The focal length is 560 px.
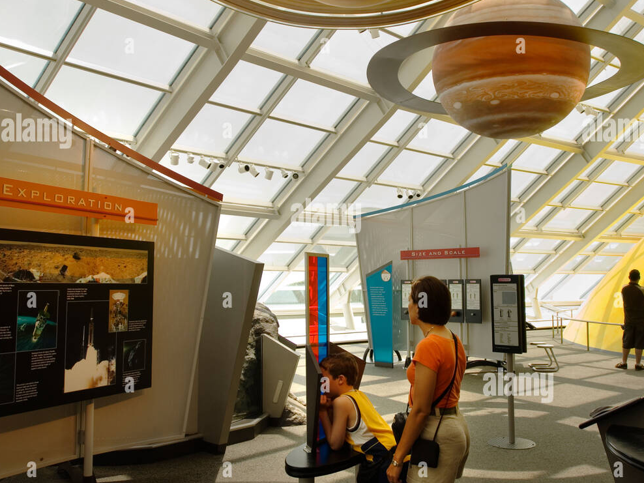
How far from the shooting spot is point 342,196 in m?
17.2

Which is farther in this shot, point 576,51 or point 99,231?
point 99,231

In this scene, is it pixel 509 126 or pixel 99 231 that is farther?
pixel 99 231

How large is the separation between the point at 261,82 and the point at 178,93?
190 centimetres

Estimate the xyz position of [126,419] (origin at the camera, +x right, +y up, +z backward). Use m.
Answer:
(-1.85, -1.68, -5.26)

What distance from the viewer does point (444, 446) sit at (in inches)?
120

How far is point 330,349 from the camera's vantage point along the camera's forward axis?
13.8 ft

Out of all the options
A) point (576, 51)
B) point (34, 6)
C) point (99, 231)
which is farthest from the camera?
point (34, 6)

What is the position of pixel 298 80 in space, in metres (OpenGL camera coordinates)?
(-0.54, 3.63, -12.60)

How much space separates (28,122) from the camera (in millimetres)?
4396

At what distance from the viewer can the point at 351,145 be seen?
1406cm

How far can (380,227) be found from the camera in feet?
43.5

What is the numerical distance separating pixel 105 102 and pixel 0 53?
2.07m

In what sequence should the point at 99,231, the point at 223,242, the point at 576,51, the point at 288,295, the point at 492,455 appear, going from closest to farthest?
1. the point at 576,51
2. the point at 99,231
3. the point at 492,455
4. the point at 223,242
5. the point at 288,295

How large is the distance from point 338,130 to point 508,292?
8253 millimetres

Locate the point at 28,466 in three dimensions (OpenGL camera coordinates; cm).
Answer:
(-229, -175, -434)

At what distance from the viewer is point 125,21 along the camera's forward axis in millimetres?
9879

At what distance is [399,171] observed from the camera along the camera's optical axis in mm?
17098

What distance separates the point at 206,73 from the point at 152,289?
6.64 meters

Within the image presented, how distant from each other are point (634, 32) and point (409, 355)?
10507 millimetres

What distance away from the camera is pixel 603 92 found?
4.32 meters

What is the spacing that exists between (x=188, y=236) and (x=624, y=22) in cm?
1364

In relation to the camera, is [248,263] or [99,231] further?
[248,263]
